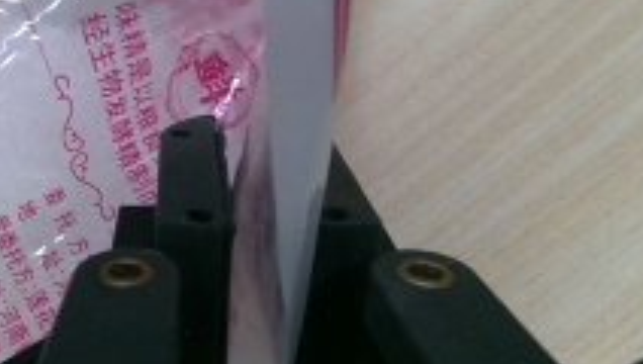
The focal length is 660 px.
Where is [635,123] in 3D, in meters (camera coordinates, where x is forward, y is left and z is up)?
(0.146, -0.062, 0.012)

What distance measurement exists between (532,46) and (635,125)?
2.6 cm

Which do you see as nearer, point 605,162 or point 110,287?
point 110,287

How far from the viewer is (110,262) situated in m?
0.071

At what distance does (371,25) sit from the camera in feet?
0.498

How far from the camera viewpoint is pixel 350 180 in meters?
0.092

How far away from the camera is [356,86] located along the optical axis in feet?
0.477

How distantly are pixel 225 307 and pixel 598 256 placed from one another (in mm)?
83

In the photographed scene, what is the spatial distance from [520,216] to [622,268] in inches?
0.77

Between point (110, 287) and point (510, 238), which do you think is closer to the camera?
point (110, 287)

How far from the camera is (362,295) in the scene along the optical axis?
0.082 metres

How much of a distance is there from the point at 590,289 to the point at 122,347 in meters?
0.098

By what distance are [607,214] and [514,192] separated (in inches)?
0.68

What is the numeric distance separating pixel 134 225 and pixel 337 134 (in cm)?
6.4

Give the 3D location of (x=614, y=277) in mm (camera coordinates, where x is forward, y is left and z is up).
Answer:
(133, -53, -18)

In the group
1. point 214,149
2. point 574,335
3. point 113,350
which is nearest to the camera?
point 113,350

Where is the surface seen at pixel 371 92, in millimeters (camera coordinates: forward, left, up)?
(145, -10, 19)

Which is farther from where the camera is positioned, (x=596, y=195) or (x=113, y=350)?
(x=596, y=195)

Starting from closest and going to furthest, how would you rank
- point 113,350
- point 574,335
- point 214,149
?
point 113,350, point 214,149, point 574,335

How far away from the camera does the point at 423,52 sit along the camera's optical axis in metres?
0.150

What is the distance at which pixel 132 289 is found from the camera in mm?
68

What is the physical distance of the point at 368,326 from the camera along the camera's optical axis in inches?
2.98

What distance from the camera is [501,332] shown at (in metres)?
0.068
